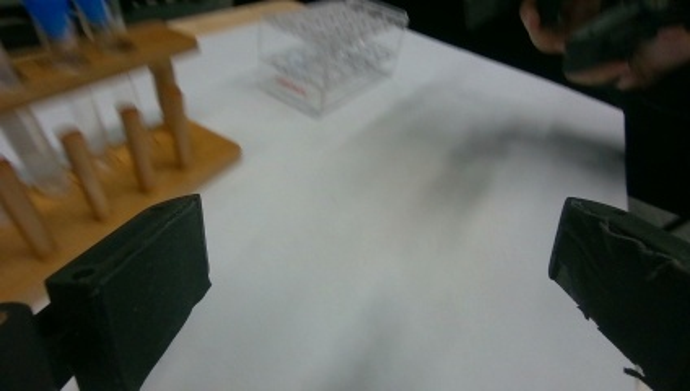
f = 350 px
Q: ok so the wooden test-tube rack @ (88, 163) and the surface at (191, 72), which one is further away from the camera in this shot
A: surface at (191, 72)
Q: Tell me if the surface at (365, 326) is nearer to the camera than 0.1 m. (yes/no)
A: no
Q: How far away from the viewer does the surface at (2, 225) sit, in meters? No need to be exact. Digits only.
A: 0.18
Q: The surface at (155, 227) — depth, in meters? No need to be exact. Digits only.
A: 0.07
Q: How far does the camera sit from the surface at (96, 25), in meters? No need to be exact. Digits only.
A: 0.19
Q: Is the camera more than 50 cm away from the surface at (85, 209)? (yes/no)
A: no
